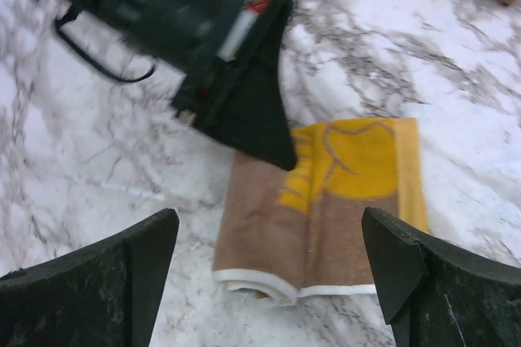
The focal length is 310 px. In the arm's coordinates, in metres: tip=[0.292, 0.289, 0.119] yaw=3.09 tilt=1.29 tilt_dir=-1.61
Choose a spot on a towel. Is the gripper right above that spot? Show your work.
Towel: at (291, 256)
Going straight down, the gripper lands at: (277, 241)
Error right in the picture ≈ 0.010 m
Error up in the picture ≈ -0.010 m
Picture right, in the arm's axes = (cos(yaw), sin(yaw)) = (cos(3.09), sin(3.09)) = (-0.999, 0.052)
Picture up, in the arm's axes = (-sin(yaw), cos(yaw)) = (-0.052, -0.999)
Move = error right × picture right + error up × picture up = 0.010 × (-0.999, 0.052) + (-0.010) × (-0.052, -0.999) = (-0.009, 0.011) m
Target = tip + move = (0.292, 0.289) + (-0.009, 0.011) = (0.283, 0.300) m
Distance to move = √((-0.009)² + 0.011²) = 0.014 m
Lined up (within 0.02 m)? 0.014 < 0.02, so yes
